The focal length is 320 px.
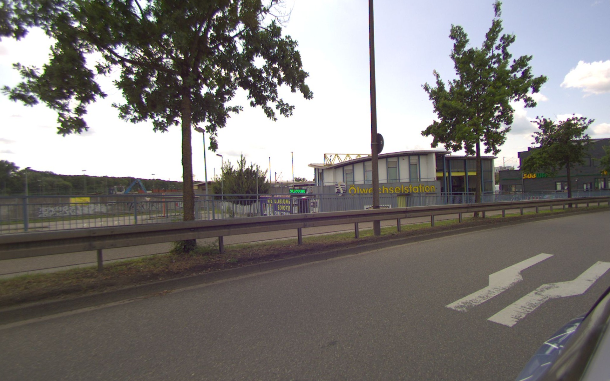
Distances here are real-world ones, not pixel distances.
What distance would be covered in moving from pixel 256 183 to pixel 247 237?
72.8 ft

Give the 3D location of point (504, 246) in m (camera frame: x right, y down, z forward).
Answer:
(5.16, 1.46, 7.99)

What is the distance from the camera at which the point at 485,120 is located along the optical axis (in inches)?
504

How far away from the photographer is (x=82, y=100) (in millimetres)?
5525

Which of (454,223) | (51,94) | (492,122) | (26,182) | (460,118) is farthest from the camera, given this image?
(26,182)

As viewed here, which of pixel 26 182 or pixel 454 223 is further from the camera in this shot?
pixel 26 182

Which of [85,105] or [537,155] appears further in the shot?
[537,155]

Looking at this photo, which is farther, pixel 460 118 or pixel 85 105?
pixel 460 118

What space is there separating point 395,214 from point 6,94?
873 cm

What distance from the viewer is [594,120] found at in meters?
19.0

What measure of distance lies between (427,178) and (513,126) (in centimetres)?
1937

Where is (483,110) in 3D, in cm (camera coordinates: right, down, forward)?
(789, -317, 1366)

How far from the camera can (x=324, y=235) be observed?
9.09m

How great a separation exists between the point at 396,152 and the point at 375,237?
24956 millimetres

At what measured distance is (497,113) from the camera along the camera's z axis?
1418 cm

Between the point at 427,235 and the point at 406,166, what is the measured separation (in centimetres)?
2445

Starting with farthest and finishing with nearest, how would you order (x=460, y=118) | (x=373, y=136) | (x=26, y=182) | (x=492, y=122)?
(x=26, y=182) > (x=460, y=118) > (x=492, y=122) > (x=373, y=136)

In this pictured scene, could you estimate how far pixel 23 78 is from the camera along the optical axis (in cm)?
499

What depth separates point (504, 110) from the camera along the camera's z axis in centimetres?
1292

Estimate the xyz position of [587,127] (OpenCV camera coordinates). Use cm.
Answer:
(1754, -349, 1928)

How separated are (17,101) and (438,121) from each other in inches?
575

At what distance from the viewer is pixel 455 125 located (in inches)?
609

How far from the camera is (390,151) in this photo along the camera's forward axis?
31639mm
